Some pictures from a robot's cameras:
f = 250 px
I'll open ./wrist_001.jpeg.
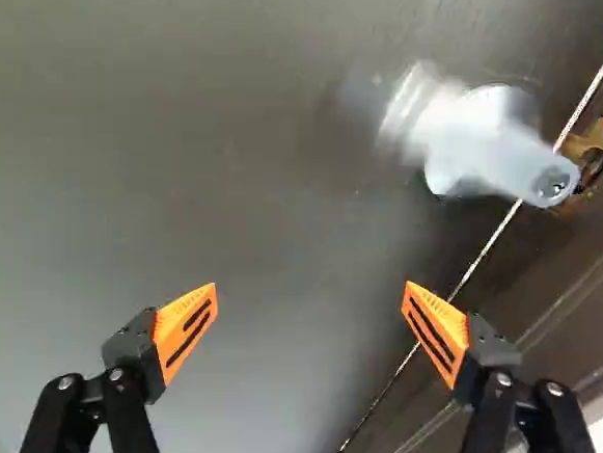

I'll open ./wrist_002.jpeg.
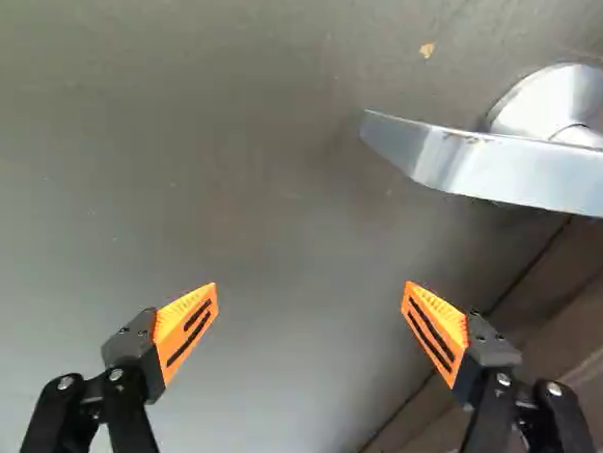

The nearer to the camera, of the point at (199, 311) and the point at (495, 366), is the point at (495, 366).
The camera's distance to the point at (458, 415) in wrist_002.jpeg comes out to 0.247 m.
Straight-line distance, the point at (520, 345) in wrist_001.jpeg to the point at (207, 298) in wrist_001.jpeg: 0.235 m.
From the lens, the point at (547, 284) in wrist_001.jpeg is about 0.168 m away.
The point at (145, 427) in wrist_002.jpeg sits 0.083 m from the camera.
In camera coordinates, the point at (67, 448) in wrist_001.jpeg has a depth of 0.082 m.
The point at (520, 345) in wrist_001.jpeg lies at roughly 0.182 m from the camera.
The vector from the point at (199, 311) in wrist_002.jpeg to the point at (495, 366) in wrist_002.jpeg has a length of 0.160 m.
